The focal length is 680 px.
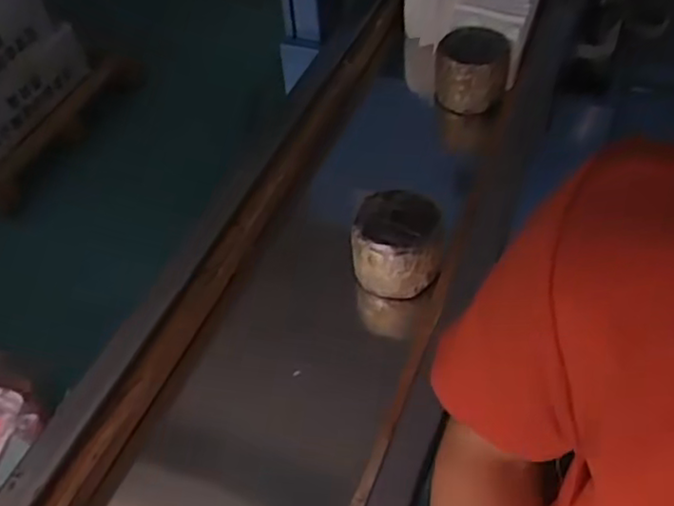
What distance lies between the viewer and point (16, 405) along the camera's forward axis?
1507mm

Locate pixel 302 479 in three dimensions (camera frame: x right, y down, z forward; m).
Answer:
(-0.118, 0.782, 2.360)

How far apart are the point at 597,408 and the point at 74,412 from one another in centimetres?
48.0

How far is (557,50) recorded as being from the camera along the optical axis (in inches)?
41.16

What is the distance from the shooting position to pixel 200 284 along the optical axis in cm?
68.7

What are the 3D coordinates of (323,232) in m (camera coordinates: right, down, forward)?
(-0.029, -0.044, 1.476)

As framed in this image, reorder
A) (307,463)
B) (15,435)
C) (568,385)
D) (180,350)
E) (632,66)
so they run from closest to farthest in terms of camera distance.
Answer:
(568,385), (180,350), (632,66), (15,435), (307,463)

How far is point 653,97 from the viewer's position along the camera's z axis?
116.8 centimetres

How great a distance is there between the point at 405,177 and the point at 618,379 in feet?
3.781

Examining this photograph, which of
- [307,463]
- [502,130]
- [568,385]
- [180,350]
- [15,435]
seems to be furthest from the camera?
[307,463]

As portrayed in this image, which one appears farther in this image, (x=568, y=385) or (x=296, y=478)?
(x=296, y=478)

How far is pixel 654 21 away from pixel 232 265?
3.124 feet

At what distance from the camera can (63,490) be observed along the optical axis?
1.831 ft

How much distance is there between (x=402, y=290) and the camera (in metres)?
0.694

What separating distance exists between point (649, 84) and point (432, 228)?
28.12 inches

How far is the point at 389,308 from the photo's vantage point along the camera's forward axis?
71.7 centimetres

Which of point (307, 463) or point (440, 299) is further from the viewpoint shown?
point (307, 463)

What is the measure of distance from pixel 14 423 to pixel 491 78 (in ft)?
4.014

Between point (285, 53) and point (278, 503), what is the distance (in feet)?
5.204

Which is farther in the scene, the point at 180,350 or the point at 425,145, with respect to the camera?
the point at 425,145

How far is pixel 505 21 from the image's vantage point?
2.904 ft

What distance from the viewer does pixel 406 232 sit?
0.654 metres

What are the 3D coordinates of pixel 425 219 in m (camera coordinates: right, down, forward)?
(0.085, -0.033, 0.658)
